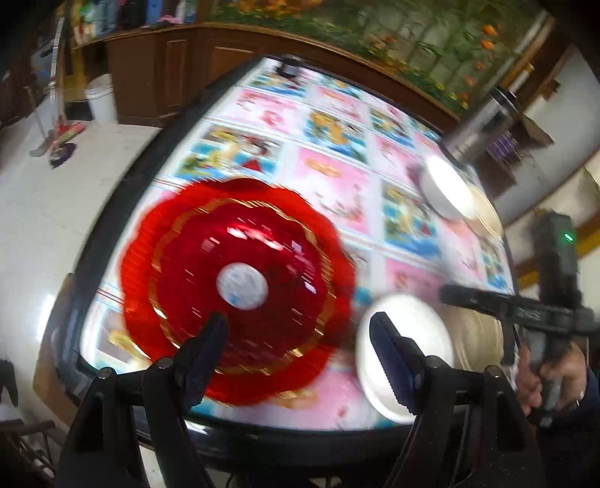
From this vantage point, how far off is the point at (371, 149) (inches)? Roughly is fine.
16 inches
Please tell me the depth of the point at (250, 85) as seen from the camera. Give it in inches. Roughly is fine.
15 inches
If I'm looking through this camera, how far away is the point at (394, 208) (inches)? Roughly is fine.
13 inches
